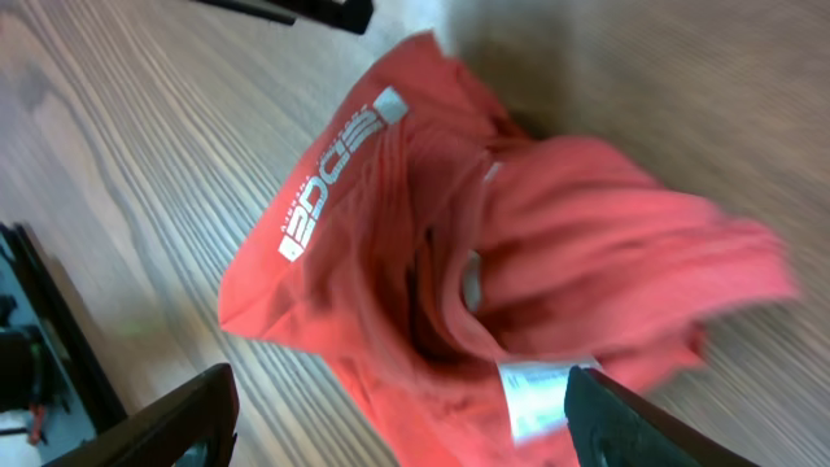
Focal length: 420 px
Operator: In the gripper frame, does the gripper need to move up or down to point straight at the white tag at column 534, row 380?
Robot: Down
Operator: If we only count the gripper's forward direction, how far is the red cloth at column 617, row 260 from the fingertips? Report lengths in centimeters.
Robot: 5.9 cm
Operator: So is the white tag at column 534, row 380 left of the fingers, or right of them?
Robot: Right
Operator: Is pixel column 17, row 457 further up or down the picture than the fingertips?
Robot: Down
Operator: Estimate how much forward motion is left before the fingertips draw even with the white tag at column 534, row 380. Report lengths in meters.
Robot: 0.040 m
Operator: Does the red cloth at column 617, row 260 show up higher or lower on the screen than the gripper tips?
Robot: Higher
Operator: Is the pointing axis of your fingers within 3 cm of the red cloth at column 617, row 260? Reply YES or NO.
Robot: NO
